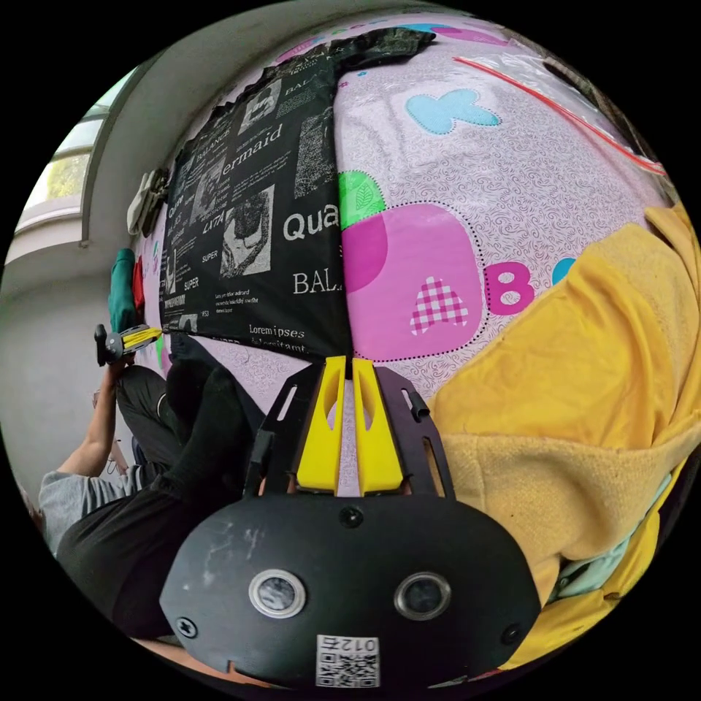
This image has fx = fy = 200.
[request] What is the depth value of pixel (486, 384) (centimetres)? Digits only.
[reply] 11.1
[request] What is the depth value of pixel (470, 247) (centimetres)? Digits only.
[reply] 13.2
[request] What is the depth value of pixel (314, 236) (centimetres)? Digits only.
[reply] 18.7
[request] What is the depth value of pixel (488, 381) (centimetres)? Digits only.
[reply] 11.1
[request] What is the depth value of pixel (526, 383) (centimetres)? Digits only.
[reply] 9.1
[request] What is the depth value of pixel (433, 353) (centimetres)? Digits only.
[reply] 16.2
